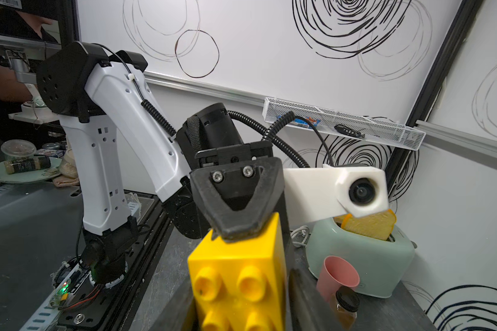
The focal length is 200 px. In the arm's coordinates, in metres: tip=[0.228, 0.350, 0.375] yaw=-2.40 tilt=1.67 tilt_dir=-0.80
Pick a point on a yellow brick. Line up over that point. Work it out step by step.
Yellow brick: at (241, 284)
Going straight down, the gripper lands at: (247, 279)
Gap right in the image ~ -0.006 m
Gap up in the image ~ -0.022 m
Image right, in the arm's axes = (cos(yaw), sin(yaw)) = (cos(-2.40), sin(-2.40)) = (-0.737, -0.675)
Image up, in the arm's axes = (-sin(yaw), cos(yaw)) = (0.675, -0.737)
Move = gap right * image right + gap up * image up = -0.006 * (-0.737, -0.675) + (-0.022) * (0.675, -0.737) = (-0.010, 0.020) m
Goal = tip + move = (0.228, 0.350) + (-0.010, 0.020) = (0.218, 0.370) m
Distance to move = sqrt((-0.010)**2 + 0.020**2) = 0.022 m
Already lined up (within 0.02 m)? 0.022 >= 0.02, so no
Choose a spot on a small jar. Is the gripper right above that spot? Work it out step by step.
Small jar: at (346, 304)
Going straight down, the gripper lands at: (247, 279)
Gap right in the image ~ 0.252 m
Gap up in the image ~ 0.213 m, ignoring height (the point only appears below the landing spot because of the viewpoint)
Image right, in the arm's axes = (cos(yaw), sin(yaw)) = (cos(-2.40), sin(-2.40)) = (-0.737, -0.675)
Image up, in the arm's axes = (-sin(yaw), cos(yaw)) = (0.675, -0.737)
Move = gap right * image right + gap up * image up = 0.252 * (-0.737, -0.675) + 0.213 * (0.675, -0.737) = (-0.042, -0.327) m
Goal = tip + move = (0.228, 0.350) + (-0.042, -0.327) = (0.186, 0.023) m
Distance to move = sqrt((-0.042)**2 + (-0.327)**2) = 0.330 m
Lined up (within 0.02 m)? 0.330 >= 0.02, so no
